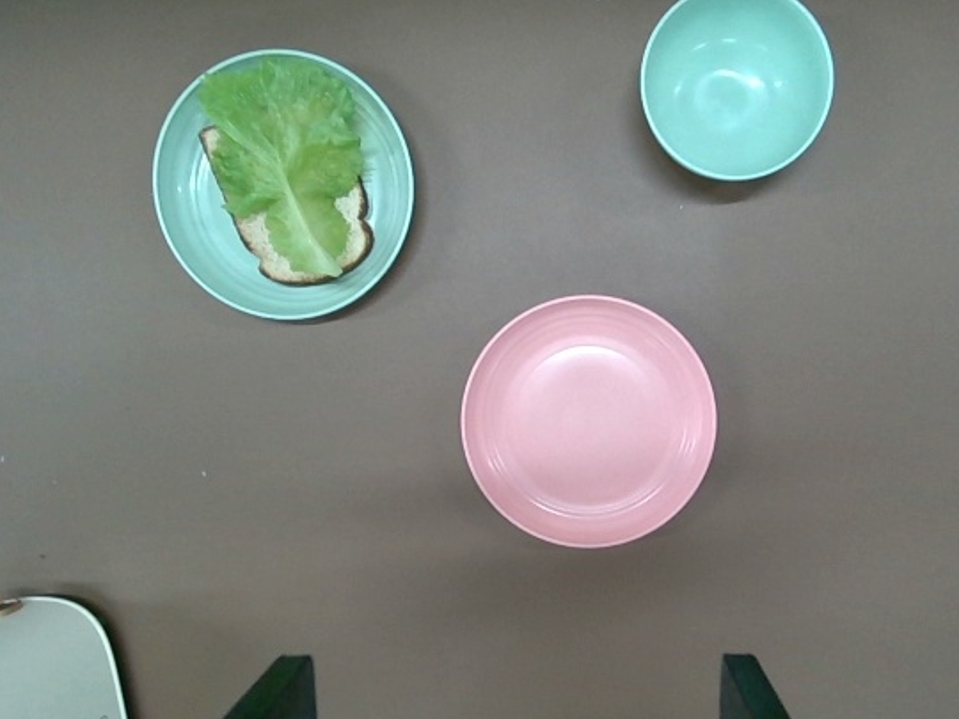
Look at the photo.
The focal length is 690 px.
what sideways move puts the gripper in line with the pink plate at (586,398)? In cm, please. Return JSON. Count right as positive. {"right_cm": 2.9}
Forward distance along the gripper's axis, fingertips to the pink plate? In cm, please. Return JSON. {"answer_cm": 39.3}
